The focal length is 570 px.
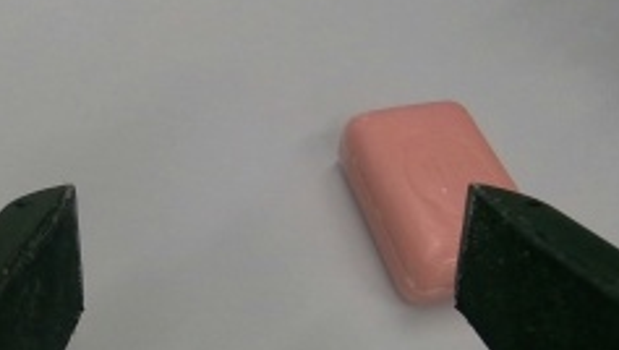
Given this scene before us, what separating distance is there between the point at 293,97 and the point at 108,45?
97mm

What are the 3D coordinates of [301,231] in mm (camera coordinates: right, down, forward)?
(-4, 22, 227)

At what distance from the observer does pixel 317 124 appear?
0.26 meters

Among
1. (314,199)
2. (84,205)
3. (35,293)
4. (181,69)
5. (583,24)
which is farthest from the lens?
(583,24)

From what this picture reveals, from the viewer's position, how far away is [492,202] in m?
0.10

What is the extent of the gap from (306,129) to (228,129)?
0.116 ft

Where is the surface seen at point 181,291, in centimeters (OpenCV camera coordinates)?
(-4.7, 4.3, 20.3)

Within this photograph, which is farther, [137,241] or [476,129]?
[476,129]

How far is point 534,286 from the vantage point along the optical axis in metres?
0.09

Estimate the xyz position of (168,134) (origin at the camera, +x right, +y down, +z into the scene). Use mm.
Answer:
(-63, -18, 246)

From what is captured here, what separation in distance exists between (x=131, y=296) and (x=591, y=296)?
0.16 meters

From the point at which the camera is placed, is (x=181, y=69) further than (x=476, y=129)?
Yes

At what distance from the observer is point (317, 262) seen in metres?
0.22

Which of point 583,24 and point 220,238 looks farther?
point 583,24

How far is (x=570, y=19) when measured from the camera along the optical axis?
0.34 metres

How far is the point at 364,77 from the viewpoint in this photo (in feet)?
0.94

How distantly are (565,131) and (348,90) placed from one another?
101 millimetres

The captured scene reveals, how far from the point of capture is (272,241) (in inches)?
8.76

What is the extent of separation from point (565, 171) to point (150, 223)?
7.15 inches

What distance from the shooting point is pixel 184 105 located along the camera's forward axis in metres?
0.26

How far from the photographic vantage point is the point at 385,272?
0.22m

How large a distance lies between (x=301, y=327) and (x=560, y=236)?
0.426ft

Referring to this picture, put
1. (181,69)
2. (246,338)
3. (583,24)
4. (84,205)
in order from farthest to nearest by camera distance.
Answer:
(583,24)
(181,69)
(84,205)
(246,338)
